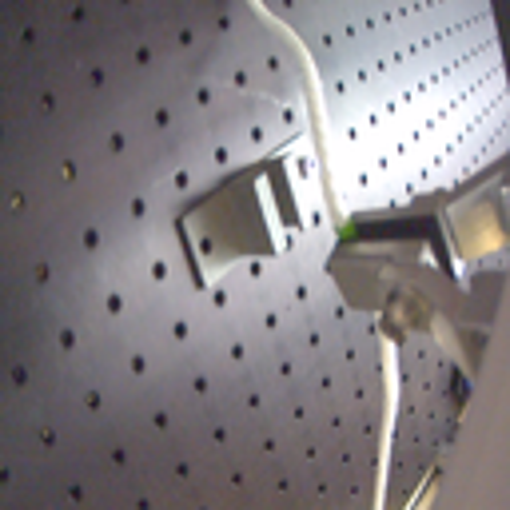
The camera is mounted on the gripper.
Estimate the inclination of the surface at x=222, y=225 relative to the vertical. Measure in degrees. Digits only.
89
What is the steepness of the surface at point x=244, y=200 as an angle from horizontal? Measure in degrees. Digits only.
88
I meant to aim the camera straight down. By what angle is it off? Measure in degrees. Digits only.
35
